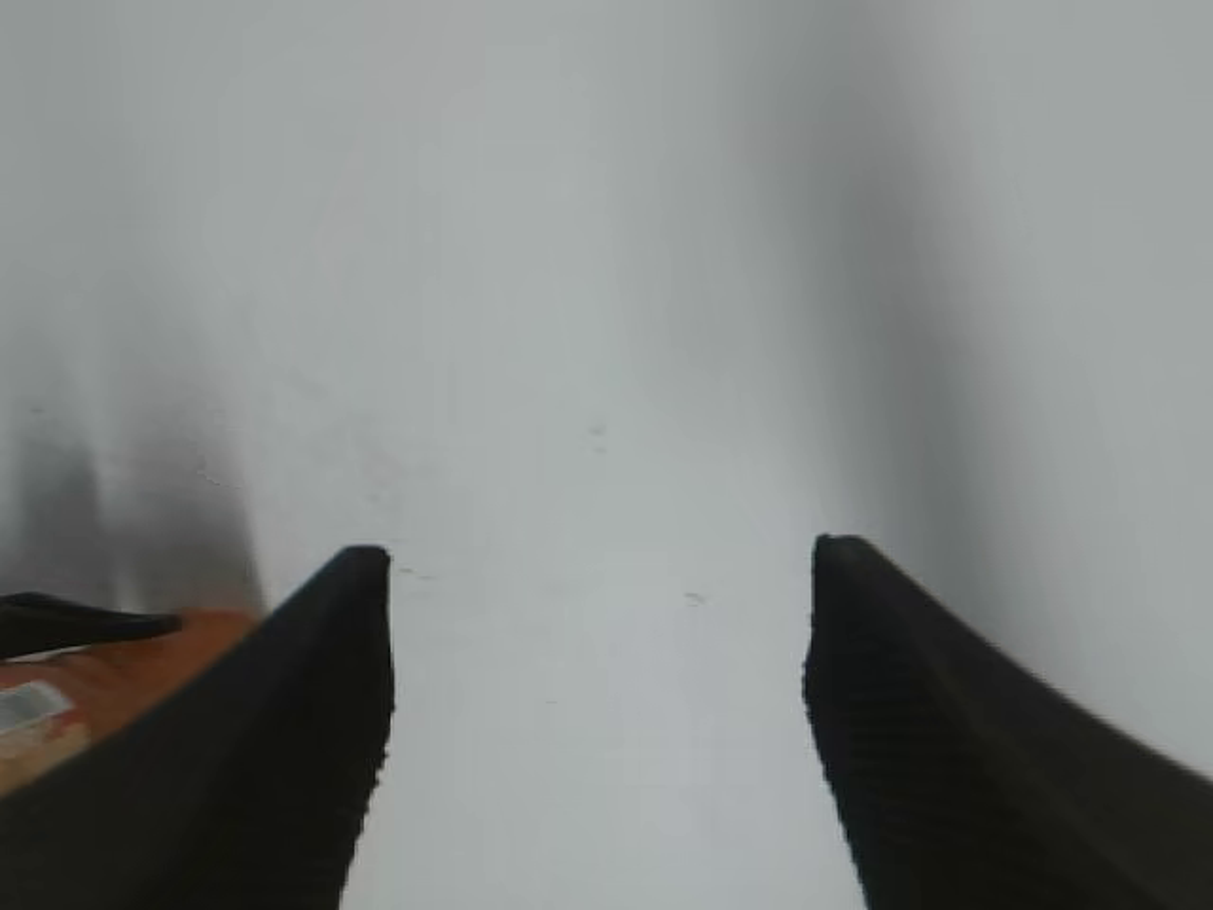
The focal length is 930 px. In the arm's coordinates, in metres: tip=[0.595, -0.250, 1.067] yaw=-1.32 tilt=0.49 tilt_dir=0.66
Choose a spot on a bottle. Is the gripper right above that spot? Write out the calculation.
Bottle: pixel (95, 692)
Where the gripper would land: (726, 490)
Error right in the picture ≈ -0.223 m
Error up in the picture ≈ -0.068 m
Picture right, in the arm's axes = (cos(yaw), sin(yaw)) = (cos(-1.32), sin(-1.32)) = (0.248, -0.969)
Picture up, in the arm's axes = (-sin(yaw), cos(yaw)) = (0.969, 0.248)
Move = error right × picture right + error up × picture up = -0.223 × (0.248, -0.969) + (-0.068) × (0.969, 0.248) = (-0.121, 0.199) m
New position = tip + move = (0.595, -0.250) + (-0.121, 0.199) = (0.474, -0.051) m
Length of the move = √((-0.121)² + 0.199²) = 0.233 m
Lined up (within 0.02 m)? 0.233 ≥ 0.02, so no
